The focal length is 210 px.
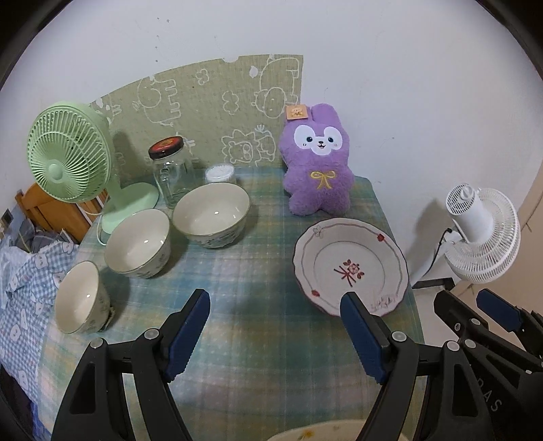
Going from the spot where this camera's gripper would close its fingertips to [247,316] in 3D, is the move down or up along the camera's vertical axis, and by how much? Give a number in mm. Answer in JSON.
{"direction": "down", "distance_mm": 73}

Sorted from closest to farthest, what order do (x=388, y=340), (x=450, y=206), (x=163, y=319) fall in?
1. (x=388, y=340)
2. (x=163, y=319)
3. (x=450, y=206)

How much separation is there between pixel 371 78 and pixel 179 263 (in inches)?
20.39

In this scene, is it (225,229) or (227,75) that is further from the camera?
(227,75)

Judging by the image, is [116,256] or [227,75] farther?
[227,75]

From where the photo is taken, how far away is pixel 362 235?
32.8 cm

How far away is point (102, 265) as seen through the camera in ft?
1.040

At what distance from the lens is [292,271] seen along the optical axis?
31.2 centimetres

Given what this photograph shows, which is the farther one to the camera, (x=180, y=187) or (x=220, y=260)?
(x=180, y=187)

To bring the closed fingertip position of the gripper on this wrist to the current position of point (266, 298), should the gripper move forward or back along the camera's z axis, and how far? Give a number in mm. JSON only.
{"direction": "forward", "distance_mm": 154}

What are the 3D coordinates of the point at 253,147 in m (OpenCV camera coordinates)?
(-0.047, -0.206, 0.452)

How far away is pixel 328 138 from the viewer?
1.112ft

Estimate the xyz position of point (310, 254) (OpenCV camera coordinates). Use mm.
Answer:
(54, 27, 308)

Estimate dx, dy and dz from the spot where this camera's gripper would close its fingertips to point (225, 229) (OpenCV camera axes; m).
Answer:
(-0.064, -0.044, 0.146)

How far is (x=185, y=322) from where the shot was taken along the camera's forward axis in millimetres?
80

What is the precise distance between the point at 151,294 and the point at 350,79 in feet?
1.782

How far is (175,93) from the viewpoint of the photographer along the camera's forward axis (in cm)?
33.7

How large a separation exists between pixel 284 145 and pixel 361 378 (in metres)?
0.395

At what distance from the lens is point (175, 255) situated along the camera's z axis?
33.5 centimetres

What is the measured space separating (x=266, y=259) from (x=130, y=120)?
47.8 centimetres

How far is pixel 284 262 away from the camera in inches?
12.73

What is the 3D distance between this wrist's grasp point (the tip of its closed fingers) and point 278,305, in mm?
158

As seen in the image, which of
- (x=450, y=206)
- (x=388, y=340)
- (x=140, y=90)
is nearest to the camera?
(x=388, y=340)

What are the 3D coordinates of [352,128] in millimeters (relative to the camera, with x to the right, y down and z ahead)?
(177, -243, 400)

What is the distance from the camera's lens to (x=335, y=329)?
0.250 meters

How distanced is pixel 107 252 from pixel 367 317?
0.352 m

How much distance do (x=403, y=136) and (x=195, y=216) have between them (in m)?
0.496
